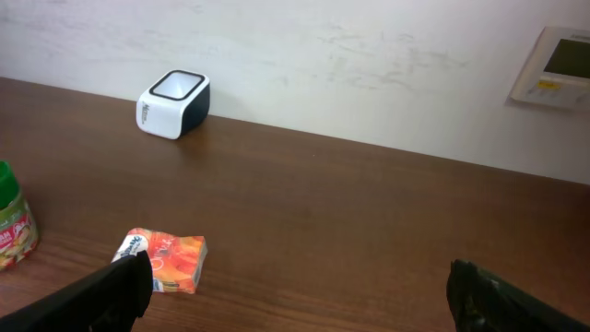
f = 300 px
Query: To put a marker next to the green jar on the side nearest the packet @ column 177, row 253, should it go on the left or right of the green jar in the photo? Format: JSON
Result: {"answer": "right"}
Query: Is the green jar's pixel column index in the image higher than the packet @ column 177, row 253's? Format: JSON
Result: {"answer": "no"}
